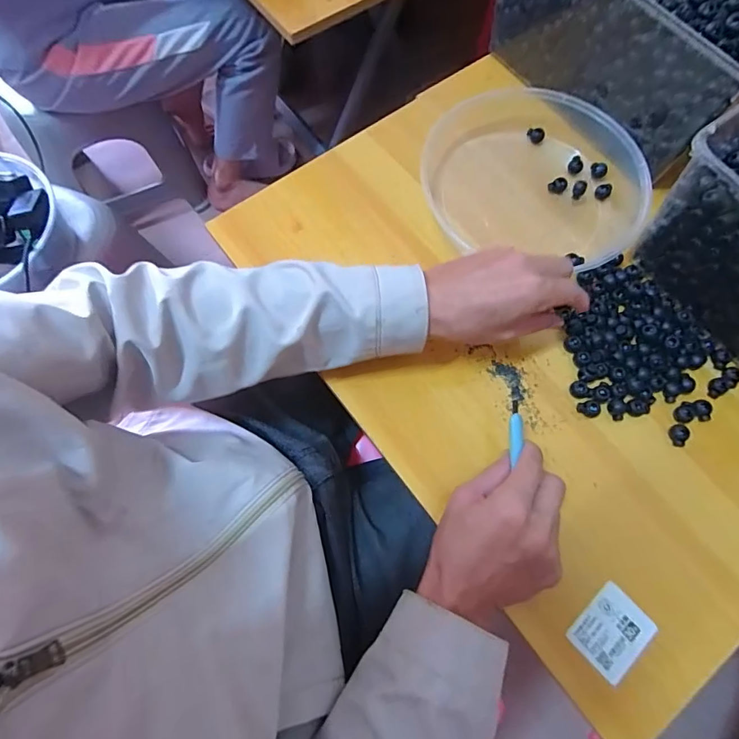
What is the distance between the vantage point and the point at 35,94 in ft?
2.397

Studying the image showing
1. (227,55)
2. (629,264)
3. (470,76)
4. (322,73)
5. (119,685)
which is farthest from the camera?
(322,73)

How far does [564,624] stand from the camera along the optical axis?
35.9cm

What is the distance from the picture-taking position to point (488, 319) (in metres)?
0.346

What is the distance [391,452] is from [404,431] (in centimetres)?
2.2

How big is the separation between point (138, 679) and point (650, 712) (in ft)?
1.190

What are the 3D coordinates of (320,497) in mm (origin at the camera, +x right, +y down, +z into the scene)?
(-46, 120, 417)

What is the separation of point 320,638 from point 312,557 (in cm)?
6.0

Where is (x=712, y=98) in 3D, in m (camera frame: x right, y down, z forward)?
(0.314, -0.248, 0.408)

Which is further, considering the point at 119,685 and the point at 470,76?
the point at 470,76

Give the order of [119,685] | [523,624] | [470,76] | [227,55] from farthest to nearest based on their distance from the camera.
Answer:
[227,55]
[470,76]
[523,624]
[119,685]

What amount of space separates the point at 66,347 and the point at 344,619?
0.300m

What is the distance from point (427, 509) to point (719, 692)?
0.805 m

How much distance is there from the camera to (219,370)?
34.6 cm

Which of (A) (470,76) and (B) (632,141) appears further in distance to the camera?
(A) (470,76)

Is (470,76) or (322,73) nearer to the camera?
(470,76)

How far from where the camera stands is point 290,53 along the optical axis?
1137 millimetres

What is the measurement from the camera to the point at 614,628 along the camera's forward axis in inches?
14.06

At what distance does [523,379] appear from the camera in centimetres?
42.3

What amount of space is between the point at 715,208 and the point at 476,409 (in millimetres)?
249

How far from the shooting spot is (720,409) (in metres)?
0.417

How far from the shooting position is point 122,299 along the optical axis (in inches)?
11.84

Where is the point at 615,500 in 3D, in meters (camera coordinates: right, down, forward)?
(0.212, 0.112, 0.383)
